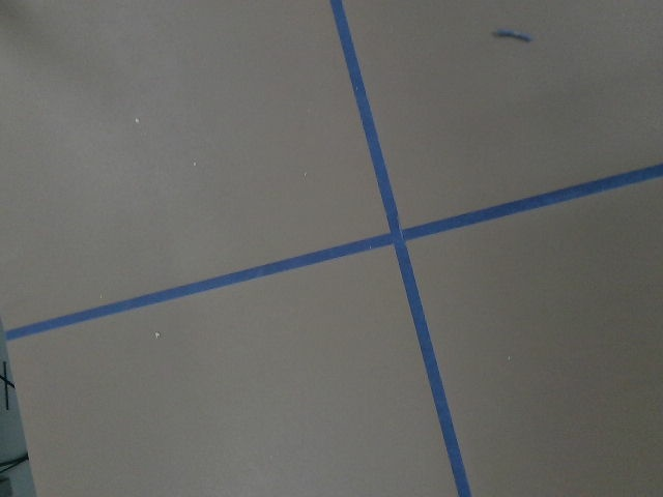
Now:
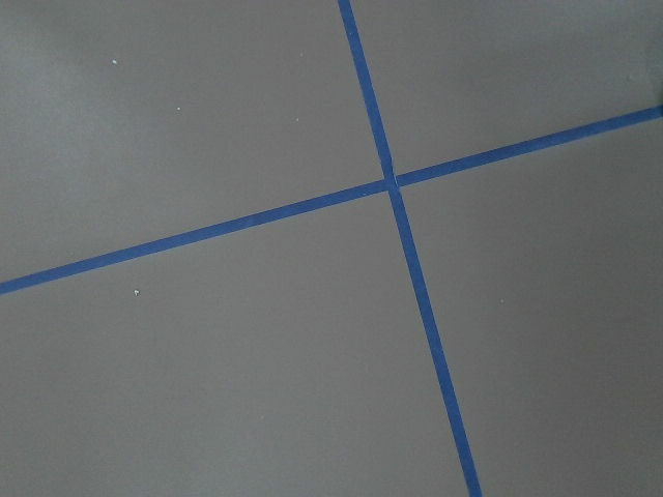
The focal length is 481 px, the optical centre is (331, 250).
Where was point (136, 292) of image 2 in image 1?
[156, 335]
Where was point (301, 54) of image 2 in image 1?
[310, 109]
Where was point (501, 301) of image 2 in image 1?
[507, 357]
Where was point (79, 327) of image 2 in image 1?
[107, 367]
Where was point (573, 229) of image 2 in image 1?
[582, 286]
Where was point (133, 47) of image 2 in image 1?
[154, 105]
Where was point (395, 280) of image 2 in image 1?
[399, 332]
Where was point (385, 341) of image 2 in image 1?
[390, 392]
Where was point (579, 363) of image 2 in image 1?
[587, 424]
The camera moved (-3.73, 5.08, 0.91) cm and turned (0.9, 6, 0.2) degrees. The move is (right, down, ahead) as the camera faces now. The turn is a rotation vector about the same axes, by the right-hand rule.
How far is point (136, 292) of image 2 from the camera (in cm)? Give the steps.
Same point in image 1: (156, 335)
Lens distortion: small
Corrected for the turn = (156, 335) rotated by (-0.9, -6, -0.2) degrees = (96, 348)
Shift in y = 348 − 292 = 56 px
Pixels from centre = 348 − 250 = 98 px
Depth = (focal length × move down − pixels from centre × move ahead) / shift = (481 × 5.08 − 98 × 0.91) / 56 = (2443.48 − 89.18) / 56 = 2354.3 / 56 = 42.0 cm
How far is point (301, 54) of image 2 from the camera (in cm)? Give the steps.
Same point in image 1: (310, 109)
Lens distortion: small
Corrected for the turn = (310, 109) rotated by (-0.9, -6, -0.2) degrees = (259, 116)
Shift in y = 116 − 54 = 62 px
Pixels from centre = 116 − 250 = -134 px
Depth = (focal length × move down − pixels from centre × move ahead) / shift = (481 × 5.08 − (-134) × 0.91) / 62 = (2443.48 − (-121.94)) / 62 = 2565.42 / 62 = 41.4 cm
